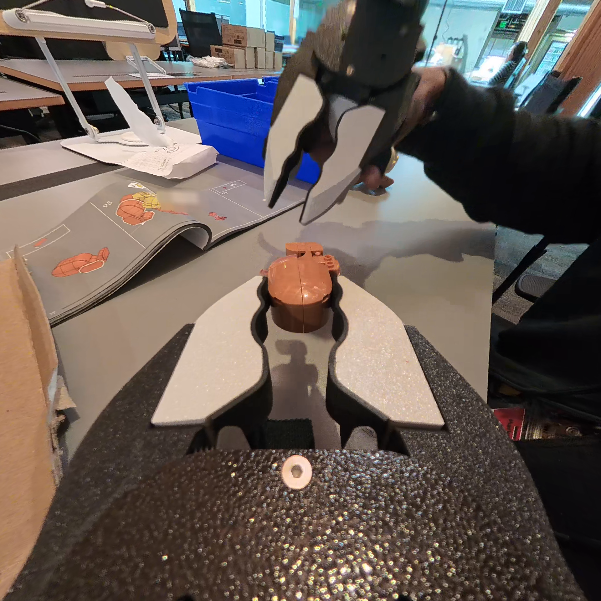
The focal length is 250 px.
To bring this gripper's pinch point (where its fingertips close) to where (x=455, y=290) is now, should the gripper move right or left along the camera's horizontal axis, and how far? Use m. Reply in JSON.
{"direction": "right", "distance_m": 0.172}

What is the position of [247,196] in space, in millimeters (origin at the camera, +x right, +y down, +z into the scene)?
(-81, -159, 384)

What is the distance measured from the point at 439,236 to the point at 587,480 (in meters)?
0.28

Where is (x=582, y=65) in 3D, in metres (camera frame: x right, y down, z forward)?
(1.224, -1.023, 1.096)

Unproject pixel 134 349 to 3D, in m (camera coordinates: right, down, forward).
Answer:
(-0.128, 0.037, 0.194)

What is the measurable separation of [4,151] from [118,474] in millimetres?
647

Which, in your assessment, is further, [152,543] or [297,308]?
[297,308]

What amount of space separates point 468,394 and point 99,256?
0.30 m

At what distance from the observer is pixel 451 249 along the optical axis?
13.31 inches

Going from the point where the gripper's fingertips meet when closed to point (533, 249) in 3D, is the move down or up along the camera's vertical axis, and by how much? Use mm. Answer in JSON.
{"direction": "up", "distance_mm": 161}

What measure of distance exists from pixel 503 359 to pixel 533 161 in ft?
0.67

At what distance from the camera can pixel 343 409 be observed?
0.07 meters

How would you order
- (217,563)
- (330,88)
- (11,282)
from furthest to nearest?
(11,282) → (330,88) → (217,563)

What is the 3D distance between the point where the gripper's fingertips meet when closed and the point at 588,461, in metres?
0.23

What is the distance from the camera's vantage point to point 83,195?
1.135 feet

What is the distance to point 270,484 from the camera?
4.7 centimetres

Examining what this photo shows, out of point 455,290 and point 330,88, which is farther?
point 455,290

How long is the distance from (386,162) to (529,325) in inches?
9.73

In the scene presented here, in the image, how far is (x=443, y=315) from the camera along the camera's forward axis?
251 millimetres

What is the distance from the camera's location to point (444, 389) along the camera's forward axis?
0.07m

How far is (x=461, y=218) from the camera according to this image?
0.41 m

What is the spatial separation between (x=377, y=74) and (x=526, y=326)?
0.30 metres

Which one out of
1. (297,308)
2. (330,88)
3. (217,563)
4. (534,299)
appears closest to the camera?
(217,563)

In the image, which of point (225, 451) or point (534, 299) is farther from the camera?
point (534, 299)

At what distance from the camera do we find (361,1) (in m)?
0.17

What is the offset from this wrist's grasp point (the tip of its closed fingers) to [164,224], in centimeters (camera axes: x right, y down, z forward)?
(-13.4, -6.4, 10.6)

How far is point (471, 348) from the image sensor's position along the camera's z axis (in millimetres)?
225
